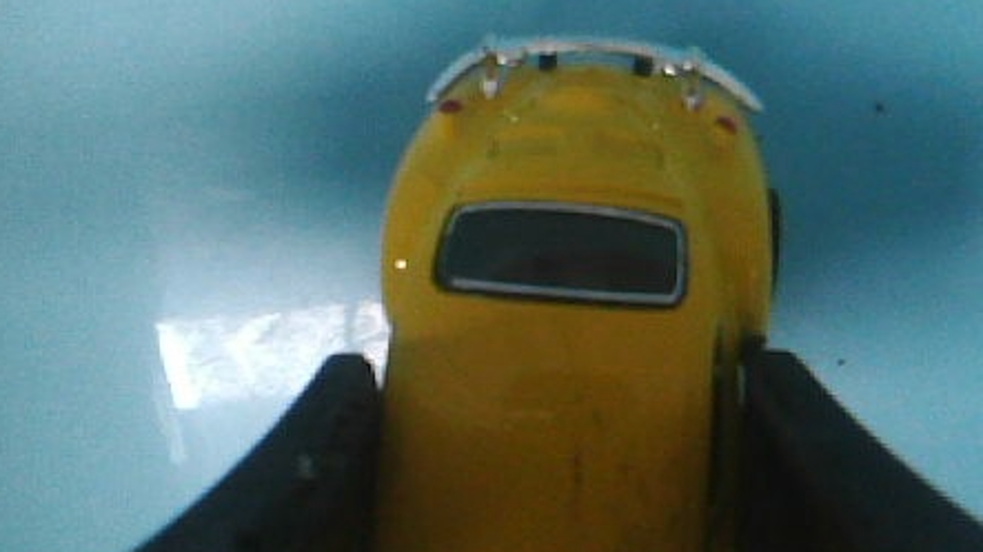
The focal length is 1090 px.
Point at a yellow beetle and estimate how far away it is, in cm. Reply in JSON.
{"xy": [580, 236], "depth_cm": 10.8}
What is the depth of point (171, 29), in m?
0.166
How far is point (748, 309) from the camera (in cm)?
13.0
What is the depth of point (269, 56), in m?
0.167
